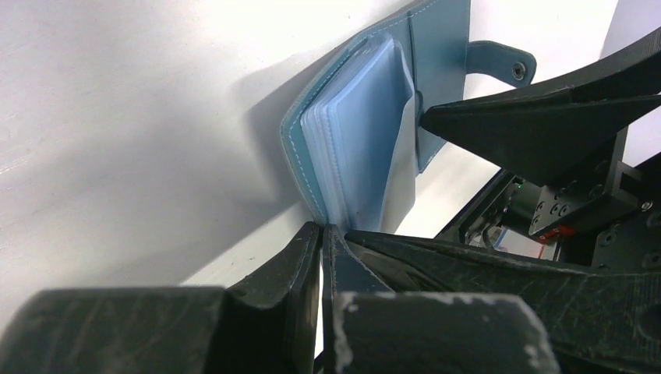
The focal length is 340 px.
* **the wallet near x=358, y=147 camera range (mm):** 137
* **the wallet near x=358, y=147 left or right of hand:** right
